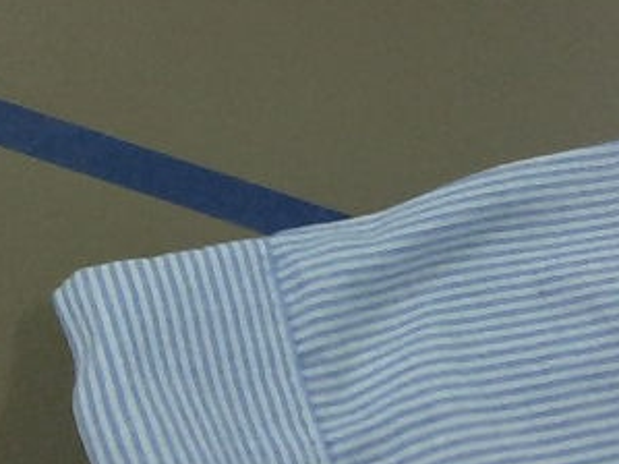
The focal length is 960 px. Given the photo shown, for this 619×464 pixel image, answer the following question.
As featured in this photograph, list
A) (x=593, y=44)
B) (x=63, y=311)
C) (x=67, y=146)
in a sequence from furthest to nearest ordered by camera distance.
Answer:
(x=593, y=44), (x=67, y=146), (x=63, y=311)

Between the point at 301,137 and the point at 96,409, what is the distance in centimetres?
7.3

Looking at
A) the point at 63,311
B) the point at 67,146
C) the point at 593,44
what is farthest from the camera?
the point at 593,44

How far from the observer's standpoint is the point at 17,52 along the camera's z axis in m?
0.203

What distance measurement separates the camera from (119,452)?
0.548 ft

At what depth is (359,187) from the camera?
0.666 feet

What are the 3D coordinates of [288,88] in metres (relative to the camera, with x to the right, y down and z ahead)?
(-0.005, -0.031, 0.210)

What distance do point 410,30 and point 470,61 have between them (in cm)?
1.5

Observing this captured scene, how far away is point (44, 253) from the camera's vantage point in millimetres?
188

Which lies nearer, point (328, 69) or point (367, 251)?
point (367, 251)

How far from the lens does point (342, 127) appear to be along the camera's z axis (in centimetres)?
20.8

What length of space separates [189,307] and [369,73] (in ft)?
0.230

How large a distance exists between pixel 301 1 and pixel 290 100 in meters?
0.026

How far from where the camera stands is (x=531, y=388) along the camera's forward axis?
188 mm

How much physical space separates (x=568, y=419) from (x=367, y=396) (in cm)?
3.9

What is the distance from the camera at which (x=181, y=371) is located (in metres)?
0.175

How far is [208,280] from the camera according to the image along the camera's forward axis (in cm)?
18.1

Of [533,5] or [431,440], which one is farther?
[533,5]

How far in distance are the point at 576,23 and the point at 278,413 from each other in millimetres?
117

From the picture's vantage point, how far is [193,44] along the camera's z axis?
21.0 cm

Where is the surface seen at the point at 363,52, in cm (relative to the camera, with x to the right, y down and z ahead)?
(1.2, -4.0, 21.6)

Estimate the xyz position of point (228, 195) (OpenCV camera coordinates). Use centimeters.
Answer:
(-1.7, -0.8, 19.9)

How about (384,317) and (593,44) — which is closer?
(384,317)
